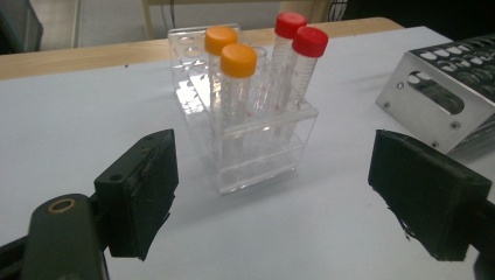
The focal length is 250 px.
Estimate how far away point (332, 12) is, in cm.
179.6
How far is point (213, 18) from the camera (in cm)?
209.4
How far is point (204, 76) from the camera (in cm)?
21.1
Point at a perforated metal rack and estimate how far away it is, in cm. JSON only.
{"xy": [437, 96], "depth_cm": 27.3}
